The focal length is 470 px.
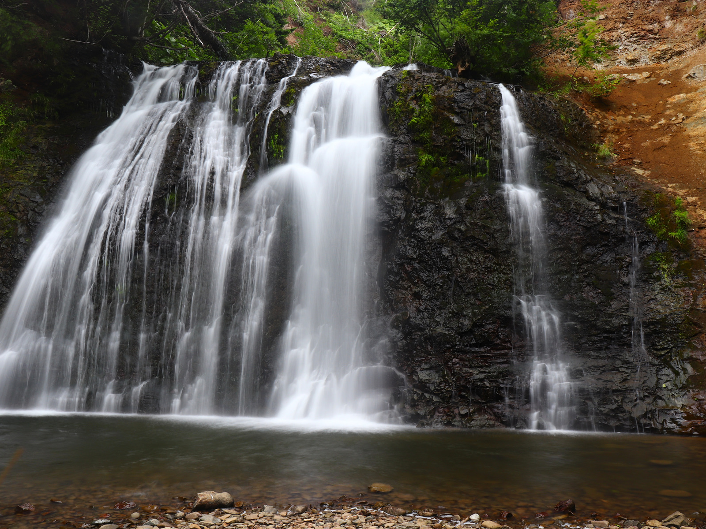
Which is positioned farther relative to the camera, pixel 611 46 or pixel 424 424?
pixel 611 46

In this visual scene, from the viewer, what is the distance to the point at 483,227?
30.1 feet

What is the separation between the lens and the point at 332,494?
4592mm

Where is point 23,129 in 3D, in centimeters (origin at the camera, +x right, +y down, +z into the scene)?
(-890, -366, 1296)

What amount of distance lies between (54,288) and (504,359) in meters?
9.85

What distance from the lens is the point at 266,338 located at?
974cm

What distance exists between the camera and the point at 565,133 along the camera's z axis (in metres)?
11.4

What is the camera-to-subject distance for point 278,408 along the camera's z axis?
29.7 feet

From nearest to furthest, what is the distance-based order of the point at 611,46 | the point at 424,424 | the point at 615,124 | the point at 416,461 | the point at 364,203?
the point at 416,461, the point at 424,424, the point at 364,203, the point at 615,124, the point at 611,46

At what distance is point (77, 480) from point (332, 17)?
2865cm

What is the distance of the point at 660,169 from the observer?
1071 cm

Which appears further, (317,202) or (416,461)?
(317,202)

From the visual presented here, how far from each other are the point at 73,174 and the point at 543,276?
11856 mm

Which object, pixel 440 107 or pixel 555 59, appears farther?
pixel 555 59

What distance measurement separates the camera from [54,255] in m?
11.1

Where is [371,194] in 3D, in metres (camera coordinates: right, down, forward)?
(0.42, -1.52, 10.13)

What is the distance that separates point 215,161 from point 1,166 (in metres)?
5.47

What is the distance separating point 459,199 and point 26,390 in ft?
32.4

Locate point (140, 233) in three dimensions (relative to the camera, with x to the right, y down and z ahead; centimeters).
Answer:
(-490, -72, 1097)

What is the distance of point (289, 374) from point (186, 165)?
19.8 ft

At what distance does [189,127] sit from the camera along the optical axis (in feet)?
41.5

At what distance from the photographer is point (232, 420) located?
8695mm

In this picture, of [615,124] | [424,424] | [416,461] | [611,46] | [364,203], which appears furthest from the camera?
[611,46]
